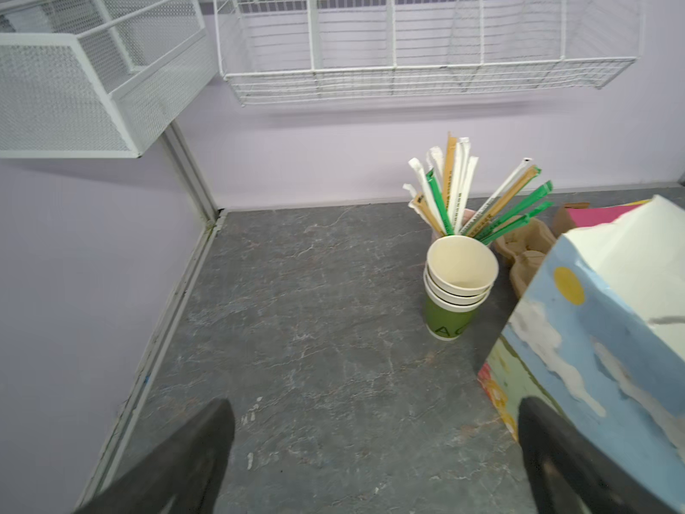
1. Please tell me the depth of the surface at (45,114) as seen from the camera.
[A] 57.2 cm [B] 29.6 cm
[B]
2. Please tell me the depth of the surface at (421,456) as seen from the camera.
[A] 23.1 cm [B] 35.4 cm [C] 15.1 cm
[B]
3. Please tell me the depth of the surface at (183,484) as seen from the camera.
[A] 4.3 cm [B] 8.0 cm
[B]
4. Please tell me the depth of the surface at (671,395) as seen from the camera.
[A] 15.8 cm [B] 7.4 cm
[A]
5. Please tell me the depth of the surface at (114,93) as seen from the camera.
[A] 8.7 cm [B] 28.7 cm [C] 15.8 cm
[B]
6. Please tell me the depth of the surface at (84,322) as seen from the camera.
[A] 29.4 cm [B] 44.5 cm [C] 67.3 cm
[B]
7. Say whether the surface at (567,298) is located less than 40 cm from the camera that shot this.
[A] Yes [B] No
[A]
